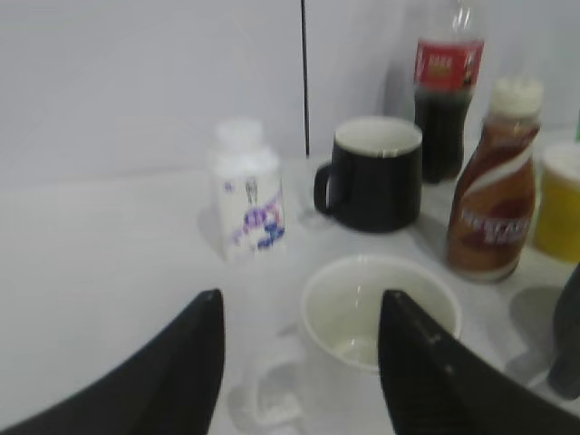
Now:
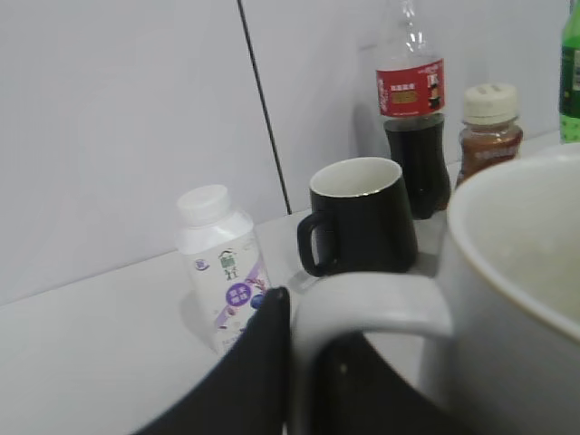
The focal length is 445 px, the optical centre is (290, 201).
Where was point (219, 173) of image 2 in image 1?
[251, 106]
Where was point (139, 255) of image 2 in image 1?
[164, 166]
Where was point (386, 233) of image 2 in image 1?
[394, 192]
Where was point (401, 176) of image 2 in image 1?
[419, 145]
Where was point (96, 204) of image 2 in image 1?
[134, 112]
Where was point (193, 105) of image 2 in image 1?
[239, 36]
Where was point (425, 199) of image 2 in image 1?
[437, 168]
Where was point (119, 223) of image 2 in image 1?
[151, 134]
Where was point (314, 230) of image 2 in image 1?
[331, 177]
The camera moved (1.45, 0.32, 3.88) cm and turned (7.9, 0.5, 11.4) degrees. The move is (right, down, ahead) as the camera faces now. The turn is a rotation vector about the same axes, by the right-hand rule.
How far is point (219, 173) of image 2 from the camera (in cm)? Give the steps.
In image 1: (251, 106)
Lens distortion: small
Corrected for the turn = (251, 106) rotated by (-7.9, -0.5, -11.4) degrees = (236, 178)
Disparity in x = 236 - 219 = 17 px
Pixels from centre = 236 - 290 = -54 px
Depth = (focal length · move right - pixels from centre · move ahead) / disparity = (445 · 1.45 - (-54) · 3.88) / 17 = (645.25 - (-209.52)) / 17 = 854.77 / 17 = 50.3 cm
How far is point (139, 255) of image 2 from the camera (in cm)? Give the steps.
In image 1: (164, 166)
Lens distortion: small
Corrected for the turn = (164, 166) rotated by (-7.9, -0.5, -11.4) degrees = (161, 253)
Disparity in x = 161 - 139 = 22 px
Pixels from centre = 161 - 290 = -129 px
Depth = (focal length · move right - pixels from centre · move ahead) / disparity = (445 · 1.45 - (-129) · 3.88) / 22 = (645.25 - (-500.52)) / 22 = 1145.77 / 22 = 52.1 cm
